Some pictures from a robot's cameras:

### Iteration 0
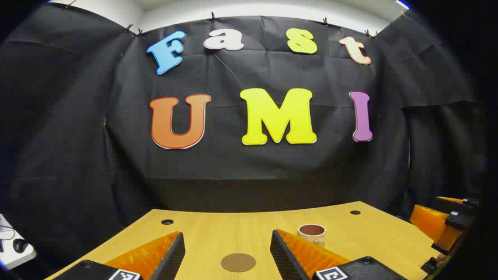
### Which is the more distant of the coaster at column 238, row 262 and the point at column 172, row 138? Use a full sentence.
Between the coaster at column 238, row 262 and the point at column 172, row 138, the one lying at greater depth is the point at column 172, row 138.


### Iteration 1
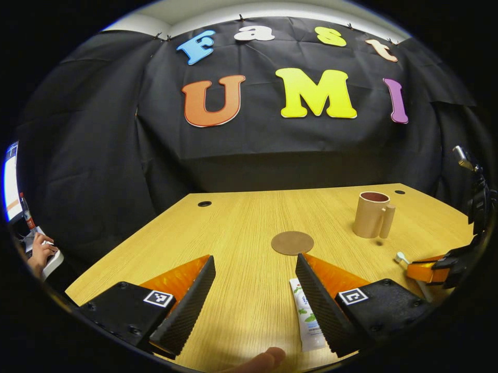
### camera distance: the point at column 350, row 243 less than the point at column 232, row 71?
Yes.

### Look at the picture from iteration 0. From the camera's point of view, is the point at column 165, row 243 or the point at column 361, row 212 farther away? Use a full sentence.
Comparing the point at column 361, row 212 with the point at column 165, row 243, the object at greater depth is the point at column 361, row 212.

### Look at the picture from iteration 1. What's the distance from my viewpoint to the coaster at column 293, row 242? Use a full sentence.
The z-distance from the camera to the coaster at column 293, row 242 is 31.0cm.

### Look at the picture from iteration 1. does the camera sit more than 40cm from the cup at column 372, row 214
No.

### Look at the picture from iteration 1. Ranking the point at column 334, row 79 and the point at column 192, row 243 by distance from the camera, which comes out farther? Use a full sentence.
Comparing the point at column 334, row 79 with the point at column 192, row 243, the object at greater depth is the point at column 334, row 79.

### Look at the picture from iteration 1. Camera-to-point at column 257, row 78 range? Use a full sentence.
The range from the camera to the point at column 257, row 78 is 58.1cm.

